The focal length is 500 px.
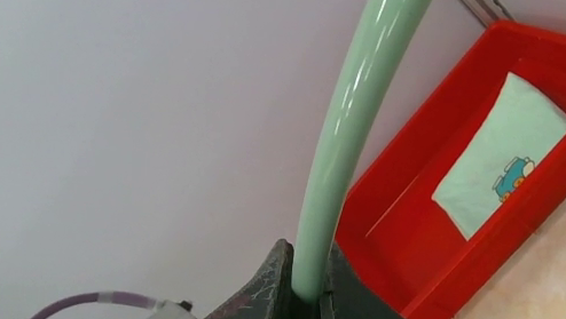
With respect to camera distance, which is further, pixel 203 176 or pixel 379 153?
pixel 379 153

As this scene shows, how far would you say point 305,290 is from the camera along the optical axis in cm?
11.0

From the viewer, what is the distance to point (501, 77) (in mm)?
772

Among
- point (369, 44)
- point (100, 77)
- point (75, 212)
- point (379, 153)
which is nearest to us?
point (369, 44)

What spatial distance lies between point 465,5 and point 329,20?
22.9cm

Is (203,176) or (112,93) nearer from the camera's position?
(112,93)

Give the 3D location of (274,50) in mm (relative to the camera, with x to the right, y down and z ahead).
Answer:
(-11, -158, 733)

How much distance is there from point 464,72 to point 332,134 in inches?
29.19

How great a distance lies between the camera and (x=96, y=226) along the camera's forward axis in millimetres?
760

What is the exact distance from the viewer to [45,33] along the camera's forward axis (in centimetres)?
66.1

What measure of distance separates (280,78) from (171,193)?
0.790 feet

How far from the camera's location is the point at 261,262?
0.845m

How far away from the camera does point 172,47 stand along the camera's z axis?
70.1 centimetres

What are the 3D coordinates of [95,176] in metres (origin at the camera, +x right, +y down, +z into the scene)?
(-0.267, 0.025, 0.735)

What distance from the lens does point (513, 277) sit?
56.8 centimetres

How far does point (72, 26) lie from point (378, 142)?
0.481 meters

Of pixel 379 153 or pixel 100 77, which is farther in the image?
pixel 379 153

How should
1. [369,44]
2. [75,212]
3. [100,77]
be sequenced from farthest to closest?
[75,212] > [100,77] > [369,44]

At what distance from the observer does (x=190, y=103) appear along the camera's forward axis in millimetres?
731

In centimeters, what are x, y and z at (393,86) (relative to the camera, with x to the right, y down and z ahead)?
(18.1, -11.9, 79.9)

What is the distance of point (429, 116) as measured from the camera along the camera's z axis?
78.5 cm

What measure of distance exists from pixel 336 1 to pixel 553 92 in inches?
13.19

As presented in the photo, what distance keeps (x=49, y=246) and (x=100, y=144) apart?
0.575 ft
